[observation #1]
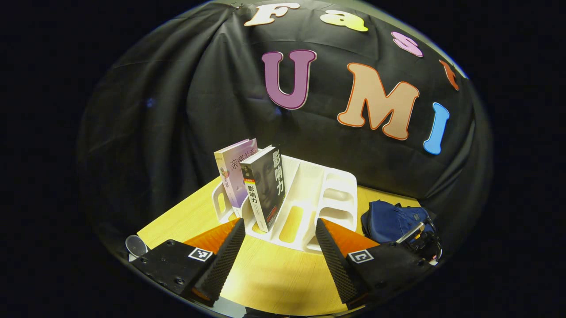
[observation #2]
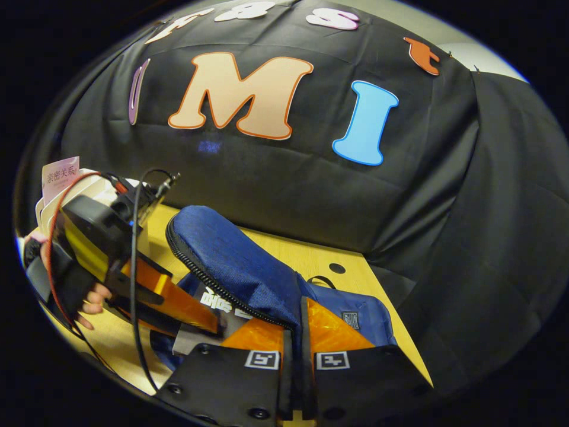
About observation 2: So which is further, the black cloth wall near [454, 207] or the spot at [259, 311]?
black cloth wall near [454, 207]
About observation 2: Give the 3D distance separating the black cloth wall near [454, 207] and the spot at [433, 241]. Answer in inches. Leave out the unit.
6.9
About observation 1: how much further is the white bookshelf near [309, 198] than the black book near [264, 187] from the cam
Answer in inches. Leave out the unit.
5.6
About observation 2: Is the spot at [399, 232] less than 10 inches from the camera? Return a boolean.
False
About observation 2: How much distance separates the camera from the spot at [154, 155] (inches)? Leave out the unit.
19.0
